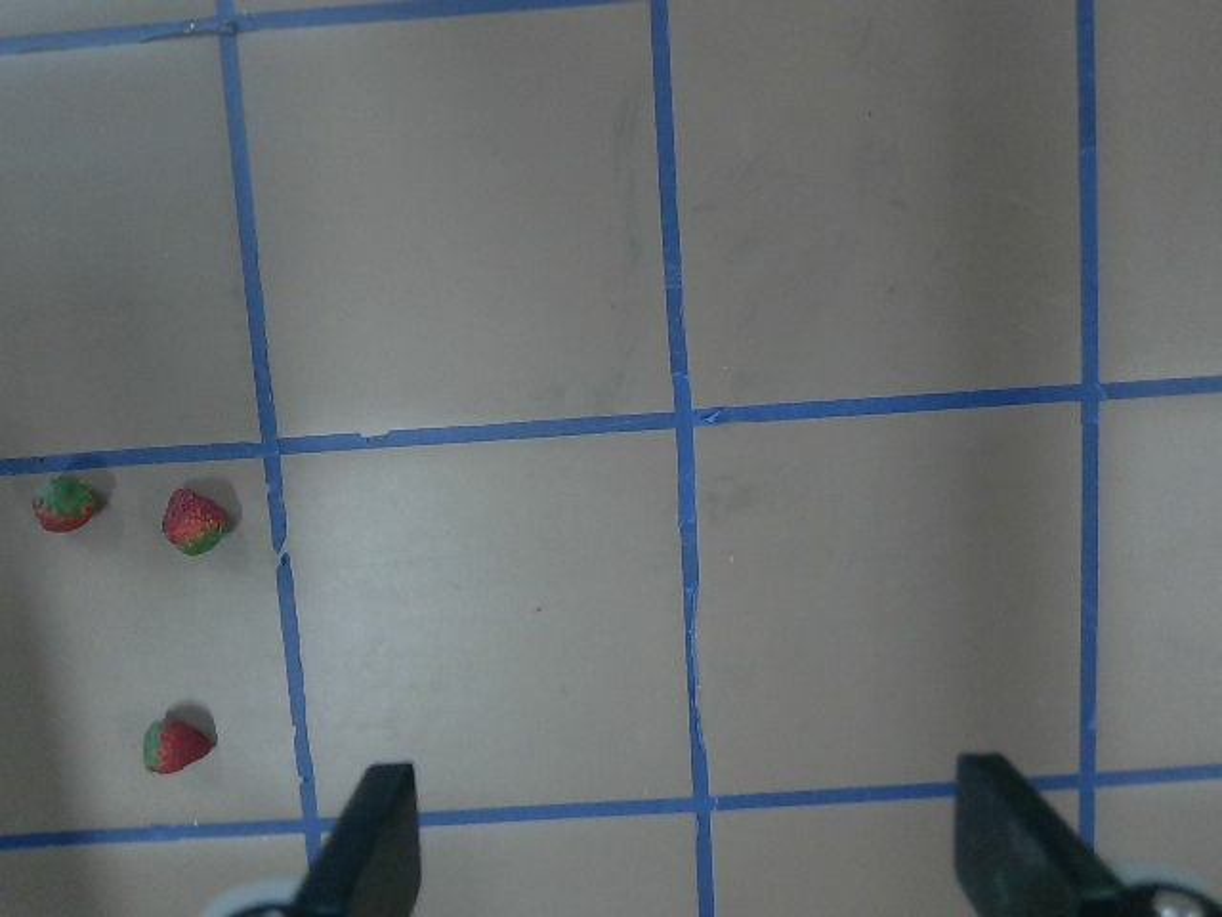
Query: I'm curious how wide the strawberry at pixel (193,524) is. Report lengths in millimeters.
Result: approximately 32 millimeters
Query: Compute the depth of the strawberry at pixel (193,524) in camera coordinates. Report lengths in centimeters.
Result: approximately 49.9 centimeters
